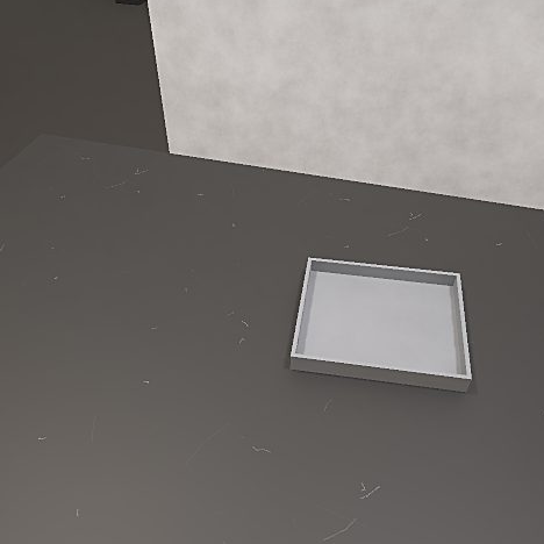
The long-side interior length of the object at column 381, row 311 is 4 inches.
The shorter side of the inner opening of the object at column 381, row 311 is 4 inches.
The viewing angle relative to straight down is 48 degrees.
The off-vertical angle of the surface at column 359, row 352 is 90 degrees.
